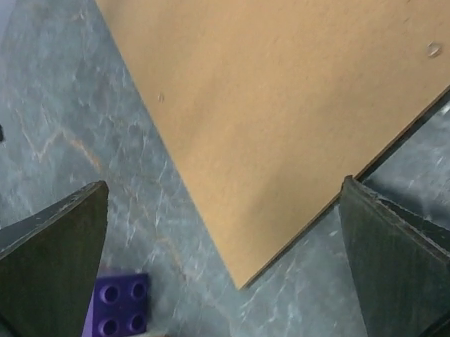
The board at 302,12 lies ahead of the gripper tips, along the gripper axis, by 7.2 cm.
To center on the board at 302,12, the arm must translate right.
